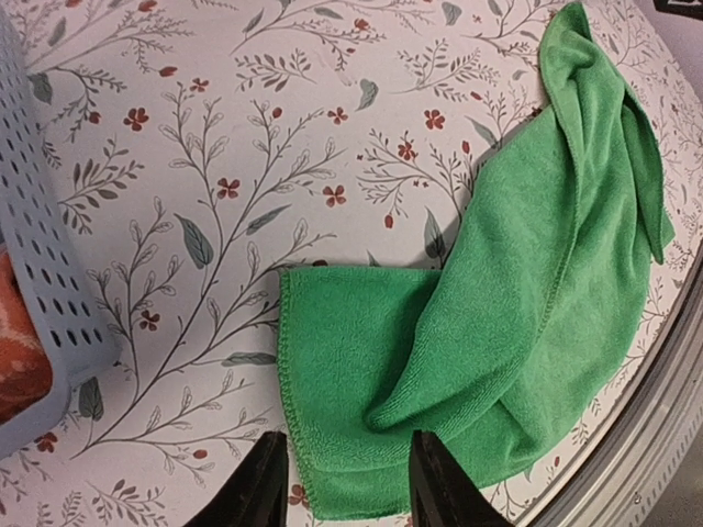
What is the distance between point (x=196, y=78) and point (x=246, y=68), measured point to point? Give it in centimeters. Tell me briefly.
The actual distance between point (x=196, y=78) and point (x=246, y=68) is close to 3.4 cm.

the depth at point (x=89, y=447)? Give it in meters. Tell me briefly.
Relative to the camera, point (x=89, y=447) sits at a depth of 0.163 m.

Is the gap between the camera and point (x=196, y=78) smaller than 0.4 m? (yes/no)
yes

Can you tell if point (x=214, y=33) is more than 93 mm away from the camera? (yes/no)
yes

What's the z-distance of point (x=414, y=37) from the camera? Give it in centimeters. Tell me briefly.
Point (x=414, y=37) appears at a camera distance of 25.3 cm.

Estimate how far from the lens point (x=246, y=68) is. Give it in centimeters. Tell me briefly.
The z-distance from the camera to point (x=246, y=68) is 21.9 cm.

